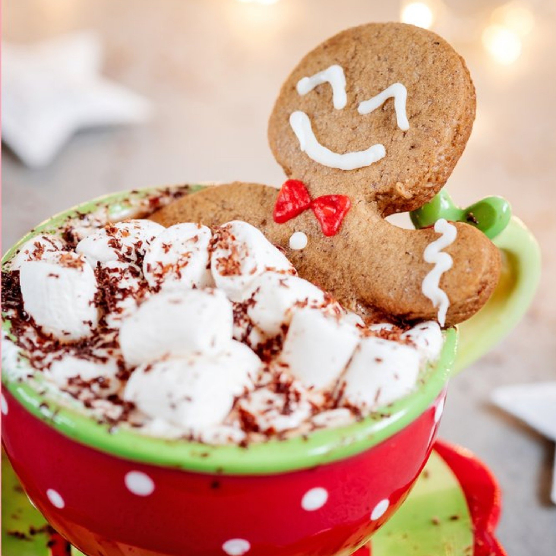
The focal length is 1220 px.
Question: Compute the norm of the vector from the surface at (x=294, y=369) to the gingerbread man cookie at (x=367, y=173). [centimeters] Answer in a sentence.
Answer: A string stretched from the surface at (x=294, y=369) to the gingerbread man cookie at (x=367, y=173) would measure 5.2 centimeters.

Question: Where along the depth axis is the red icing bow tie, counting from the camera? [centimeters] Answer in a sentence.
Answer: The red icing bow tie sits 25.6 centimeters from the camera.

Question: How far away does the white marshmallow at (x=191, y=387) sit from the point where this was shot? [centimeters] Answer in a sentence.
Answer: Relative to the camera, the white marshmallow at (x=191, y=387) sits at a depth of 21.1 centimeters.

Question: How far does the camera sit from the cookie head? [centimeters] Answer in a sentence.
Answer: In camera coordinates, the cookie head has a depth of 25.6 centimeters.

Question: Distance of the surface at (x=373, y=107) from the lens? [centimeters] Answer in a sentence.
Answer: The depth at the surface at (x=373, y=107) is 25.6 centimeters.

